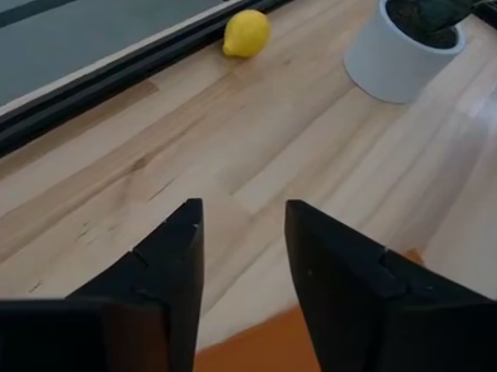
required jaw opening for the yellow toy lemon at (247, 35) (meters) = 0.04
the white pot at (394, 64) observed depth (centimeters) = 40
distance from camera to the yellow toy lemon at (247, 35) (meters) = 0.40
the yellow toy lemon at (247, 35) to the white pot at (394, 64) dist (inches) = 6
